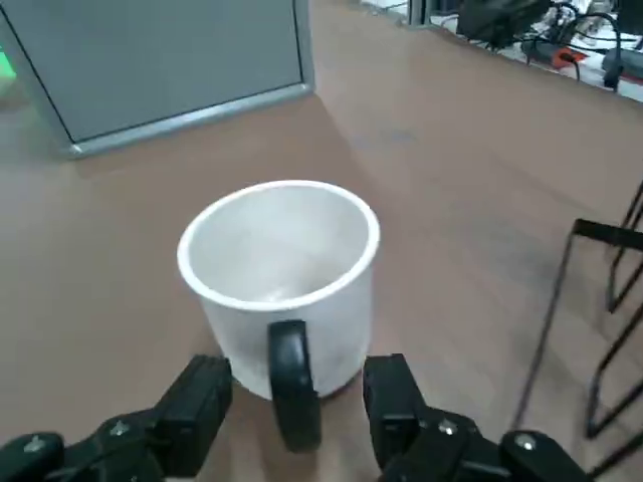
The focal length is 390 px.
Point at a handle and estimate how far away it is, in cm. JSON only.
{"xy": [295, 401], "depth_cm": 13.0}
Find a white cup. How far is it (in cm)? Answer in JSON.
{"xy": [282, 250], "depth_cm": 21.9}
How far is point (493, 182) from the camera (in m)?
0.360
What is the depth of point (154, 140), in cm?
49.2
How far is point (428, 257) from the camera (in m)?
0.289
